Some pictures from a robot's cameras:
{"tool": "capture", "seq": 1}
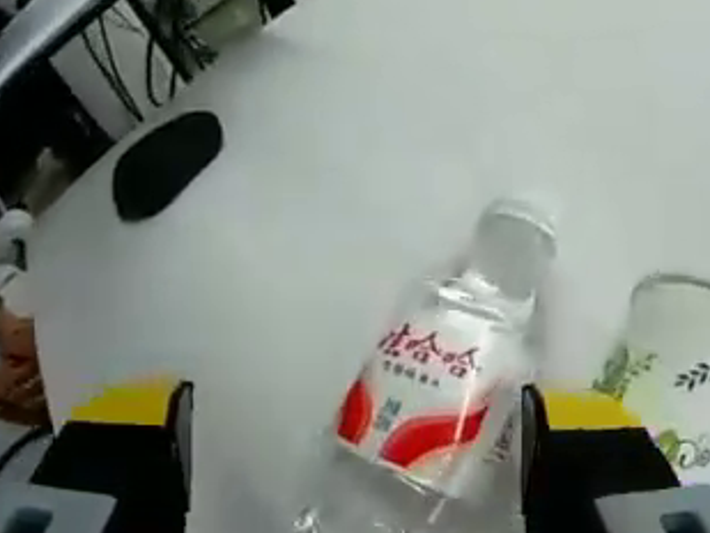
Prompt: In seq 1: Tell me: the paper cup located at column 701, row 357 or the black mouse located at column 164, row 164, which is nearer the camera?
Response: the paper cup

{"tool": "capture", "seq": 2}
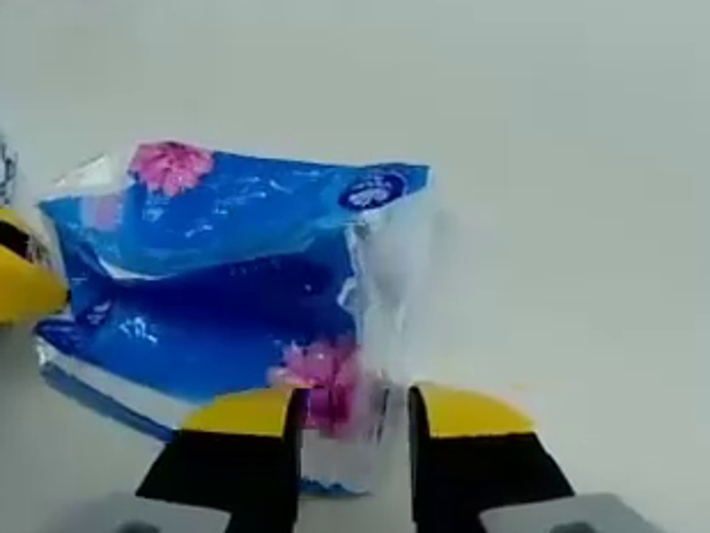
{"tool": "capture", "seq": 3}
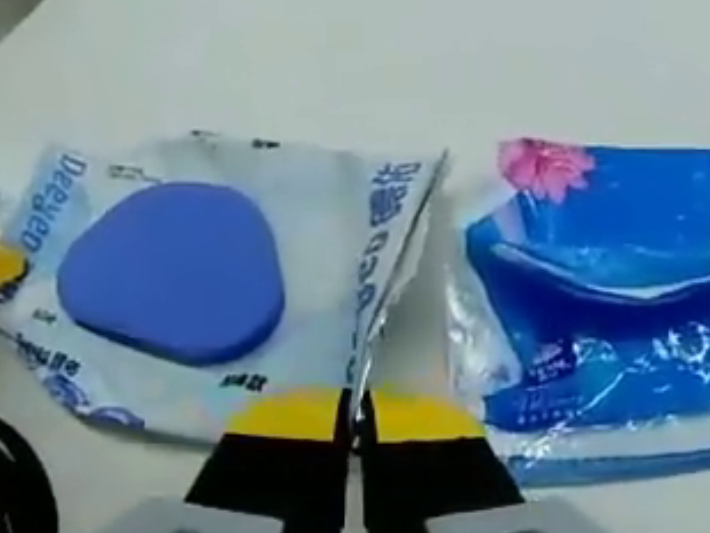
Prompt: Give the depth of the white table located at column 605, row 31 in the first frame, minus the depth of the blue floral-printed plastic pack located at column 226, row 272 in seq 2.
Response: 0.125 m

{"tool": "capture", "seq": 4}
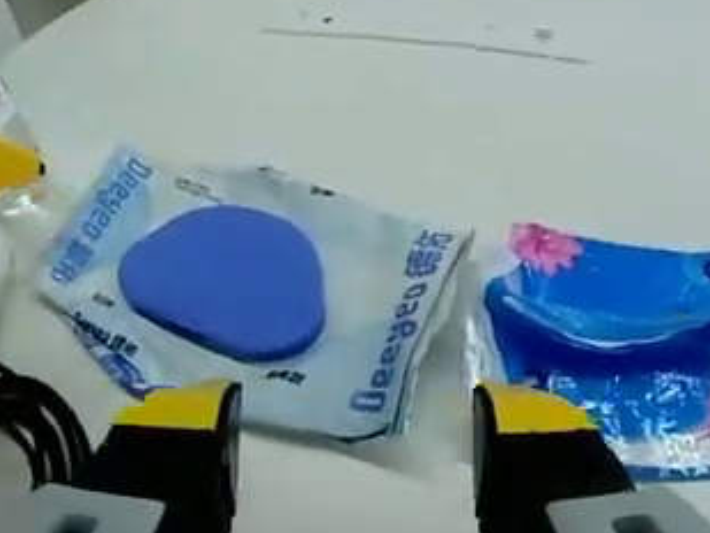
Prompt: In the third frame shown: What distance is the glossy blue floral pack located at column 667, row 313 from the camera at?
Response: approx. 0.109 m

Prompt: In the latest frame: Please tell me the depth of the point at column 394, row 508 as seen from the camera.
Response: approx. 0.159 m

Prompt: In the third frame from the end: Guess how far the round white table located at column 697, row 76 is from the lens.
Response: approx. 0.169 m

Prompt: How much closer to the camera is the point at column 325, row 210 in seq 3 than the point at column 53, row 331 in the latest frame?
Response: 0.054 m

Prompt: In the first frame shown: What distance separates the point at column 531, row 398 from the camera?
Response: approx. 0.102 m

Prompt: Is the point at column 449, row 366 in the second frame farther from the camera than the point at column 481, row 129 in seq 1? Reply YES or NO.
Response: NO

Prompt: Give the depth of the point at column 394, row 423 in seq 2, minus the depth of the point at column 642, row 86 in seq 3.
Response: -0.041 m

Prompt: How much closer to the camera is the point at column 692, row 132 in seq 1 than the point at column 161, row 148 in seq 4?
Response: 0.112 m

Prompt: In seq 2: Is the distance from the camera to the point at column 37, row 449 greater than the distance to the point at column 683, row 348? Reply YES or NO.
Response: YES

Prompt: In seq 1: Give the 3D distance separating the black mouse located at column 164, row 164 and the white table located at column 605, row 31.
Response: approx. 0.323 m

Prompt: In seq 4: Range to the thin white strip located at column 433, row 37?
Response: approx. 0.362 m

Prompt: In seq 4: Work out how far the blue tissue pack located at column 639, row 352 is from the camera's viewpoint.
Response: approx. 0.155 m

